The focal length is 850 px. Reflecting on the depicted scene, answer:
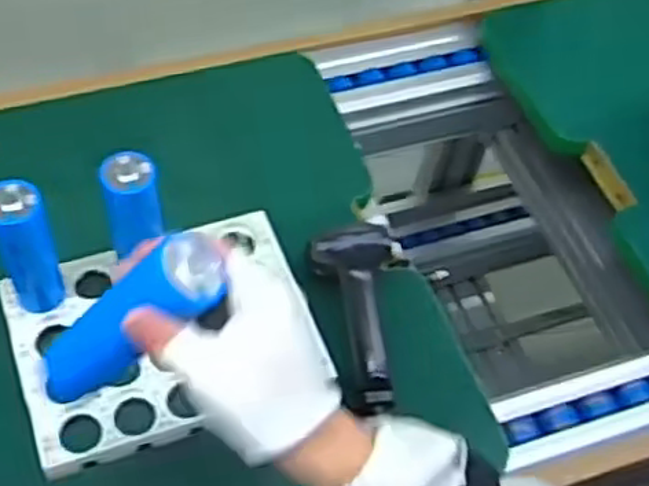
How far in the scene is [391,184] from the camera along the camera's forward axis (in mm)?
1378

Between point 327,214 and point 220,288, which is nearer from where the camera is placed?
point 220,288

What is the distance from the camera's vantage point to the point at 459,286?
4.611 feet

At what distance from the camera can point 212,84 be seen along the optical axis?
32.71 inches

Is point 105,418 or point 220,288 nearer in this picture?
point 220,288

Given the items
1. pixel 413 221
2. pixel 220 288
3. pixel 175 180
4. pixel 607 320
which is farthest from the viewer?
pixel 413 221

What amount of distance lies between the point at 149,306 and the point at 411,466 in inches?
6.26

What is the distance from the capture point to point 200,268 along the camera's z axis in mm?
421

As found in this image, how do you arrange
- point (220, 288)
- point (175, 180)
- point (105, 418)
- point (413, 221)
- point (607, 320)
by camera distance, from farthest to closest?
point (413, 221) → point (607, 320) → point (175, 180) → point (105, 418) → point (220, 288)

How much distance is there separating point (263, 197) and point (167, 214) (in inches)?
3.77

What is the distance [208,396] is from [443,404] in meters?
0.33

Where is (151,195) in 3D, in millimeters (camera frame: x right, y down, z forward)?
(-130, -35, 631)

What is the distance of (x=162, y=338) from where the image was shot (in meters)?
0.41

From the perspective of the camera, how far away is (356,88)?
987 mm

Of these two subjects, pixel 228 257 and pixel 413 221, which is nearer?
pixel 228 257

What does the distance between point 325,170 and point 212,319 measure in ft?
1.35

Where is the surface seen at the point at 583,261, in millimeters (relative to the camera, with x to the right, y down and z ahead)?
(289, 23, 984)

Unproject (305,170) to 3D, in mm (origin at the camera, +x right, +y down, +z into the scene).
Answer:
(-20, -67, 820)

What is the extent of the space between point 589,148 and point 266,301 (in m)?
0.58

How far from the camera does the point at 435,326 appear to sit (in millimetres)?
745

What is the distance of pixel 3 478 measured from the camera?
791mm

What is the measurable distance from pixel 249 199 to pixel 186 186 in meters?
0.06

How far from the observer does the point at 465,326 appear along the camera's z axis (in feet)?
4.41
